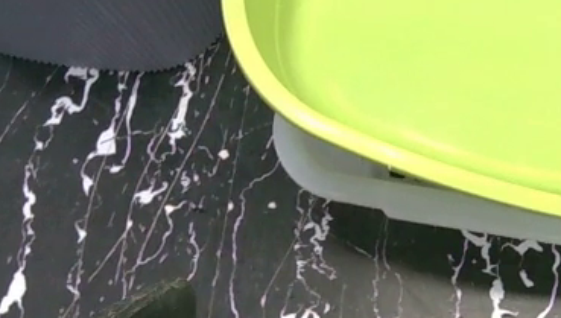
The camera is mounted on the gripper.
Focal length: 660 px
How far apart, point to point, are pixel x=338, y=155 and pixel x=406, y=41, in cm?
~7 cm
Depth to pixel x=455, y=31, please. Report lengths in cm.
~34 cm
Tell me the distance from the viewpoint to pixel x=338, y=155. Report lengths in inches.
~12 in
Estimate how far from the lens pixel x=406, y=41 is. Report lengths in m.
~0.34 m
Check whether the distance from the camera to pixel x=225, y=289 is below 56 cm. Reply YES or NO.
YES
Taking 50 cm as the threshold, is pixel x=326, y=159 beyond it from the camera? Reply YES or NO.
NO
